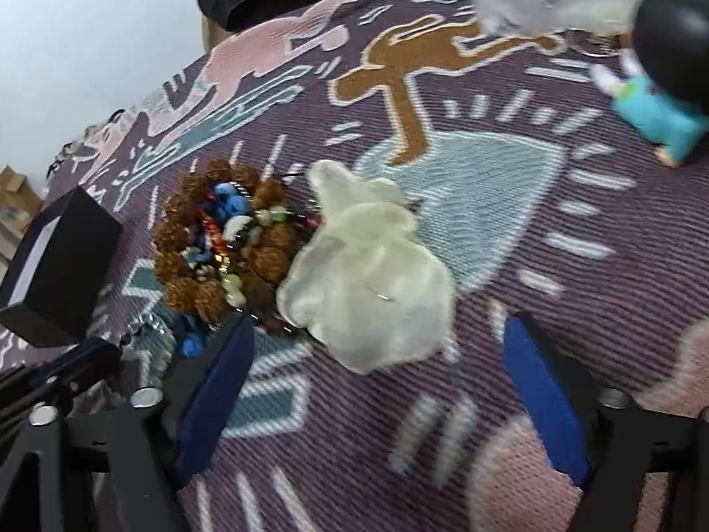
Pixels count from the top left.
<question>With the gripper opened to 13 cm, will the pale pouch fit between the fingers? True or false?</question>
<answer>True.</answer>
<question>How far is the pale pouch near (371, 287) from the patterned tabletop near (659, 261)? (Unit: centimetres)</question>
<answer>11.8</answer>
<question>What's the z-distance of the patterned tabletop from the camera? (Unit: centimetres)</question>
<answer>12.4</answer>
<question>Give me the depth of the pale pouch. (Unit: centimetres)</question>
<answer>15.8</answer>
